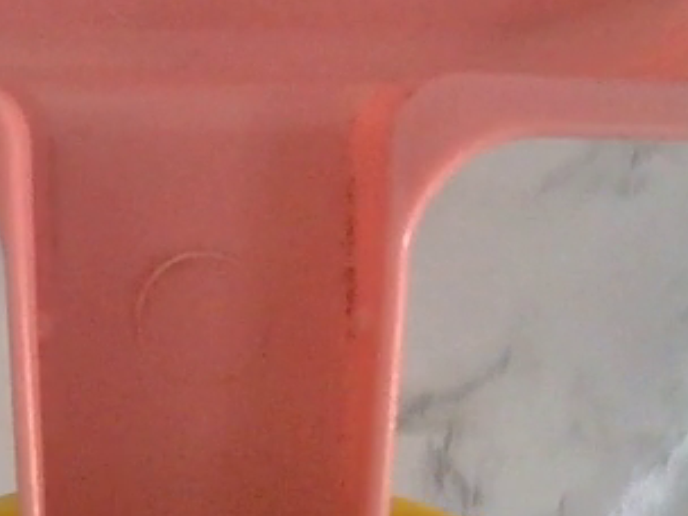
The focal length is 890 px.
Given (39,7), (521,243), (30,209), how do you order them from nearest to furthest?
(30,209)
(39,7)
(521,243)

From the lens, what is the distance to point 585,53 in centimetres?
9.0

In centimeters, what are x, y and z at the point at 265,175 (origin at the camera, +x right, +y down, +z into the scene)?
(-0.5, -0.5, 5.8)

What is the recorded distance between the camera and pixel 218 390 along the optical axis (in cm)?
6.1

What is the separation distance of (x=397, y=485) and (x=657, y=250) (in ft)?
0.270

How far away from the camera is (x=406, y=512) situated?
0.281 ft

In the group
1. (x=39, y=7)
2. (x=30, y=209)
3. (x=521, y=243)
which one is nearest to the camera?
(x=30, y=209)

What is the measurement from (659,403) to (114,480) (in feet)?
0.607

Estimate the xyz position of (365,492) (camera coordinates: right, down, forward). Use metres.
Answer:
(0.001, 0.017, 0.064)

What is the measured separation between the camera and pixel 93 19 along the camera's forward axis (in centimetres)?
8.5

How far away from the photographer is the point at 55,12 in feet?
0.277

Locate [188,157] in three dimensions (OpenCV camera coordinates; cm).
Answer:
(-1.0, -0.7, 5.8)

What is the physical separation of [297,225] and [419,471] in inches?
6.71

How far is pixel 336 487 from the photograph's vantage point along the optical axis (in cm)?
6.4

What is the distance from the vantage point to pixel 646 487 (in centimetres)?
22.4

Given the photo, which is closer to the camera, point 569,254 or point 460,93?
point 460,93

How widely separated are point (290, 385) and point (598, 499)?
0.181 metres

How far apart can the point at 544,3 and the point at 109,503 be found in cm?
6.3

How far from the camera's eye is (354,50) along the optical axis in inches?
3.50

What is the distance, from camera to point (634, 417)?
0.222 meters

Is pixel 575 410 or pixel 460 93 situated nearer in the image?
pixel 460 93
